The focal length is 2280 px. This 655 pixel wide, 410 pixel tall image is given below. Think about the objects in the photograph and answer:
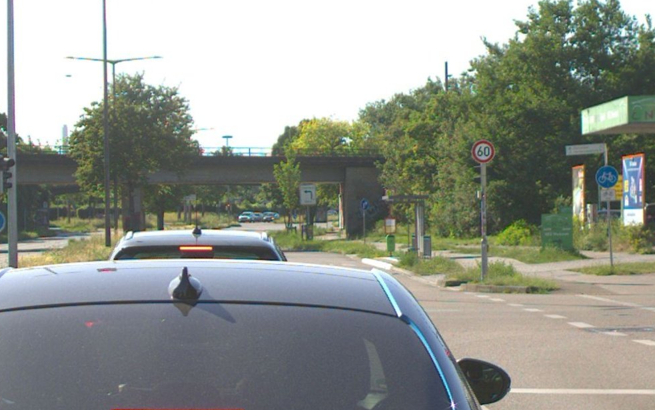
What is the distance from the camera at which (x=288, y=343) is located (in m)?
5.24

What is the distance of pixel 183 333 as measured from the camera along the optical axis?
4.64 m

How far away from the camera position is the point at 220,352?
208 inches

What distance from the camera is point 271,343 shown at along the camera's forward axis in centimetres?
521

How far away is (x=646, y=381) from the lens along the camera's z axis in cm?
2257

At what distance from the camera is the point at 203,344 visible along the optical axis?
207 inches

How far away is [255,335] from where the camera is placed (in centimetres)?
513

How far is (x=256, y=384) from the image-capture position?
201 inches

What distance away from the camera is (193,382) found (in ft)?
15.8
